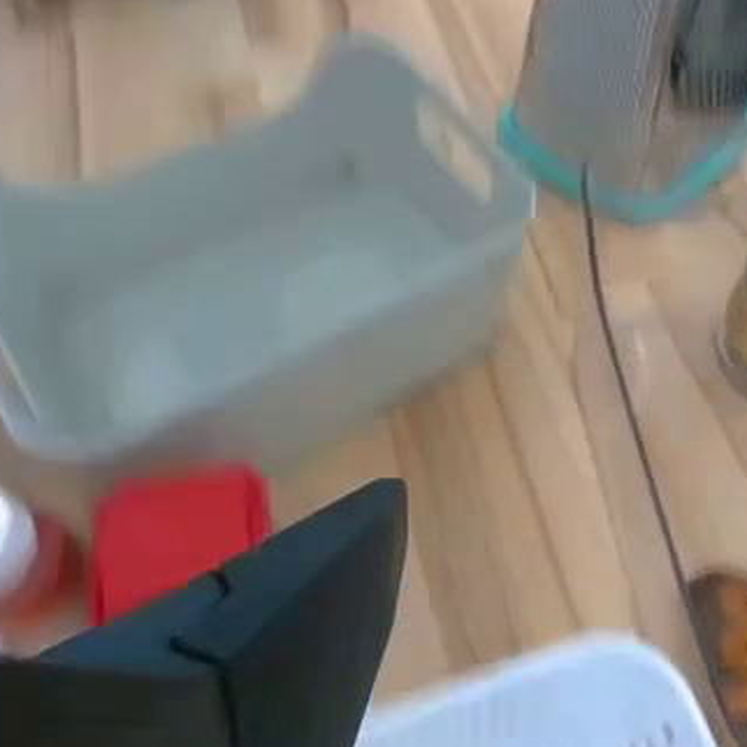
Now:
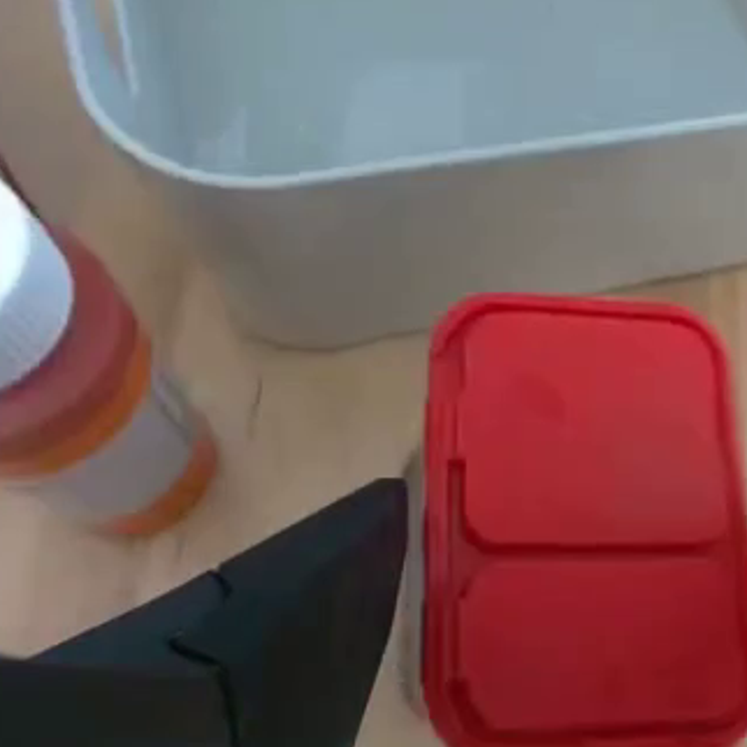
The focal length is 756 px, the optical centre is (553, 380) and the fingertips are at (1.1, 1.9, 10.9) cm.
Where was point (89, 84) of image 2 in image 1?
[8, 418]
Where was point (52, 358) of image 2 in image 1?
[31, 568]
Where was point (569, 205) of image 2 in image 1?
[312, 380]
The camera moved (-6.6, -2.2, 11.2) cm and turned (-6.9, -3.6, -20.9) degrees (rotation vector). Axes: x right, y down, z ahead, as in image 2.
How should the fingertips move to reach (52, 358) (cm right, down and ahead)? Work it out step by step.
Same point in image 1: (31, 568)
Lens distortion: small
With the camera's turn undone = (31, 568) rotated by (6.9, 3.6, 20.9) degrees = (86, 291)
Shift in y = 291 - 358 = -67 px
Pixels from centre = 291 - 380 = -89 px
Depth = (focal length × move down - pixels from centre × move ahead) / shift = (756 × (-2.2) - (-89) × 11.2) / (-67) = (-1663.2 - (-996.8)) / (-67) = -666.4 / (-67) = 9.9 cm
Right of the camera = (x - centre x) × depth / focal length = (52 - 553) × 9.9 / 756 = -6.6 cm
Down from the camera = (y - centre y) × depth / focal length = (358 - 380) × 9.9 / 756 = -0.3 cm
From the fingertips = (right, down, depth) - fingertips = (-6.6, -0.3, 9.9) - (1.1, 1.9, 10.9) = (-7.7, -2.2, -1.0) cm
Is that point where the fingertips would close? no
